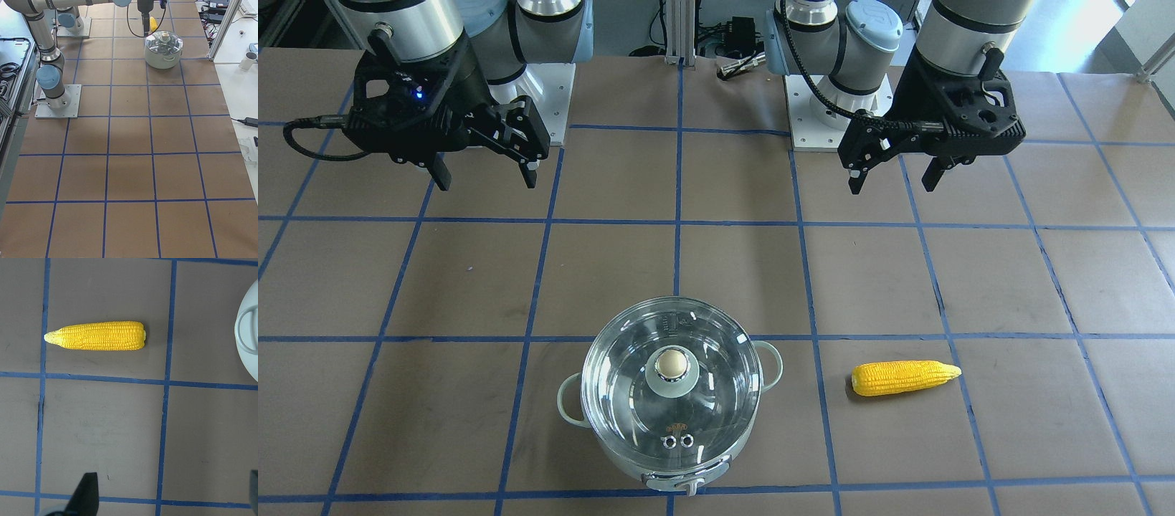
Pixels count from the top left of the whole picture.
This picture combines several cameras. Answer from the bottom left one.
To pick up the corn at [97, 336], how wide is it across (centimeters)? ~4.8 cm.
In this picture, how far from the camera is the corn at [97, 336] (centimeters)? ~43.3 cm.
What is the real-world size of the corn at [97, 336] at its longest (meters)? ~0.184 m.
